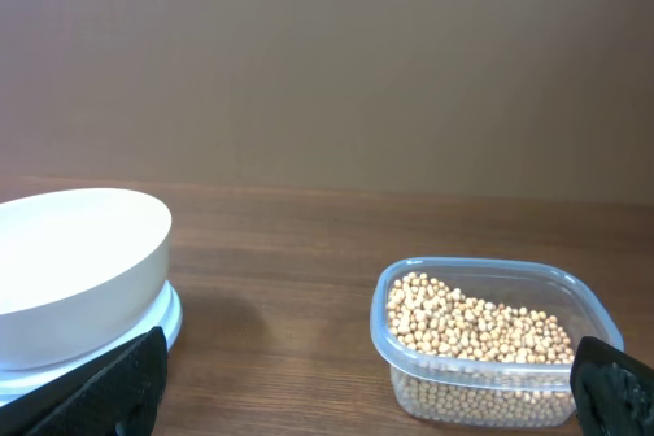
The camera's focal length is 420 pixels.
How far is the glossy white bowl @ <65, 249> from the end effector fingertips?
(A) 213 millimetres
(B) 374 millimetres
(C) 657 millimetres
B
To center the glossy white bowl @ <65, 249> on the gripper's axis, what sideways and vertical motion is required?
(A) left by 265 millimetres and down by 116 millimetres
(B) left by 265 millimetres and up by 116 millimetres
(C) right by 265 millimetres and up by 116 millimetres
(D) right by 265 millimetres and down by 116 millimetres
A
